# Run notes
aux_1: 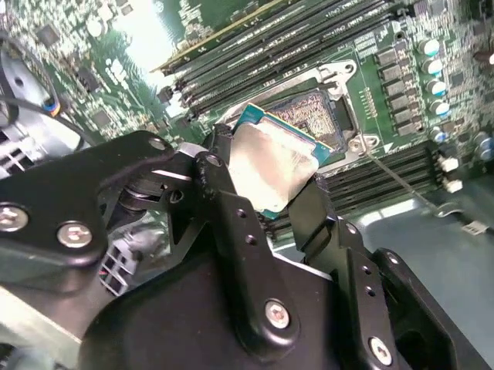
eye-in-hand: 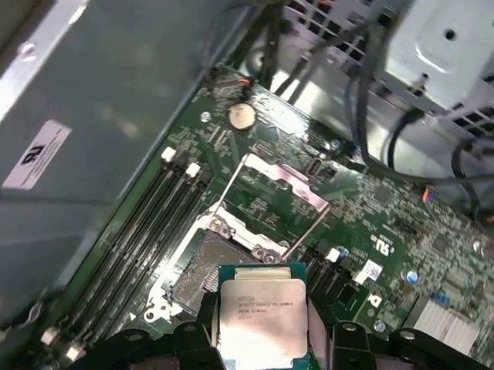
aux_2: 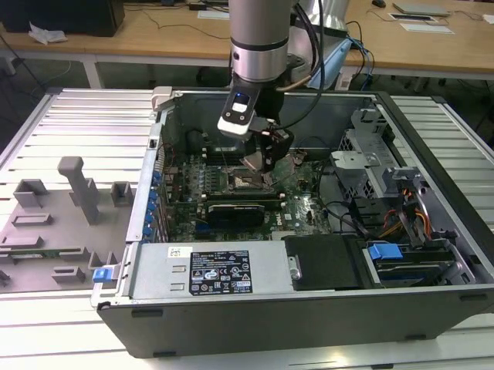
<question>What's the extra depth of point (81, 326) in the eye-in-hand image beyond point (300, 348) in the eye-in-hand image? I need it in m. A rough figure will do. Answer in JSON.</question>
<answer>{"estimate_m": 0.07}</answer>
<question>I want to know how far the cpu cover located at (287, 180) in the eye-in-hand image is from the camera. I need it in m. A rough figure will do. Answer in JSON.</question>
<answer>{"estimate_m": 0.23}</answer>
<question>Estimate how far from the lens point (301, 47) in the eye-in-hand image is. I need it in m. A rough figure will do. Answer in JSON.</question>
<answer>{"estimate_m": 0.26}</answer>
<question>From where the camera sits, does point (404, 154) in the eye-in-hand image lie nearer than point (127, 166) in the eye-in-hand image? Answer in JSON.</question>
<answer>{"estimate": false}</answer>
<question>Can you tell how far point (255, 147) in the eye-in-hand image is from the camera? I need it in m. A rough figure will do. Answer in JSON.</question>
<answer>{"estimate_m": 0.23}</answer>
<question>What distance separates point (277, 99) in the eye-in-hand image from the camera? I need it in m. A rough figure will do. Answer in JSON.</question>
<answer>{"estimate_m": 0.24}</answer>
